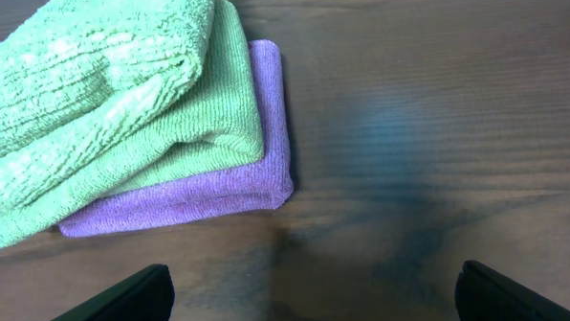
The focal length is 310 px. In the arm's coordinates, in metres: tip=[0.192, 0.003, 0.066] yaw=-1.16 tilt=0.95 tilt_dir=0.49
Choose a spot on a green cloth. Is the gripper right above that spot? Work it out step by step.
Green cloth: at (113, 139)
Spot straight below the gripper: (322, 300)
Offset right in the picture ≈ -0.088 m
Offset up in the picture ≈ 0.060 m
Picture right, in the arm's axes = (cos(yaw), sin(yaw)) = (cos(-1.16), sin(-1.16)) = (0.399, -0.917)
Picture up, in the arm's axes = (-sin(yaw), cos(yaw)) = (0.917, 0.399)
Move = offset right × picture right + offset up × picture up = -0.088 × (0.399, -0.917) + 0.060 × (0.917, 0.399) = (0.020, 0.105) m
Target = tip + move = (0.192, 0.003) + (0.020, 0.105) = (0.212, 0.108) m
Distance to move = √(0.020² + 0.105²) = 0.107 m
Lined up (within 0.02 m)? 0.107 ≥ 0.02, so no
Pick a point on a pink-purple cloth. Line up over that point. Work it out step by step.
Pink-purple cloth: at (247, 187)
Spot straight below the gripper: (322, 300)
Offset right in the picture ≈ -0.038 m
Offset up in the picture ≈ 0.055 m
Picture right, in the arm's axes = (cos(yaw), sin(yaw)) = (cos(-1.16), sin(-1.16)) = (0.399, -0.917)
Picture up, in the arm's axes = (-sin(yaw), cos(yaw)) = (0.917, 0.399)
Move = offset right × picture right + offset up × picture up = -0.038 × (0.399, -0.917) + 0.055 × (0.917, 0.399) = (0.035, 0.057) m
Target = tip + move = (0.192, 0.003) + (0.035, 0.057) = (0.227, 0.060) m
Distance to move = √(0.035² + 0.057²) = 0.067 m
Lined up before moving (within 0.02 m)? 0.067 ≥ 0.02, so no
